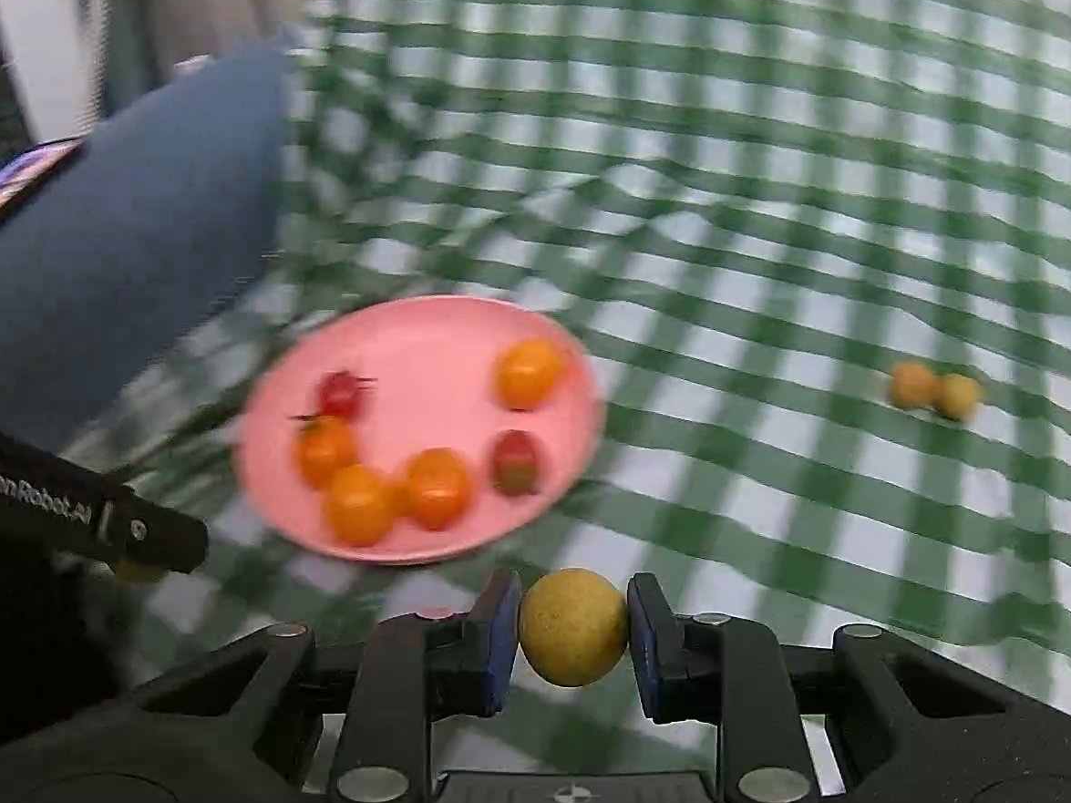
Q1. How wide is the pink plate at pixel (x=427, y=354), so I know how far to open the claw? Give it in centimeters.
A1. 19.5 cm.

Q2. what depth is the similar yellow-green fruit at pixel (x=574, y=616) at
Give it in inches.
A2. 5.1 in.

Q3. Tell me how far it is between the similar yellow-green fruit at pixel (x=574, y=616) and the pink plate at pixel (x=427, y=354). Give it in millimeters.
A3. 309 mm.

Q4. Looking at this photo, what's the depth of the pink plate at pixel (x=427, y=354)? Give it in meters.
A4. 0.412 m.

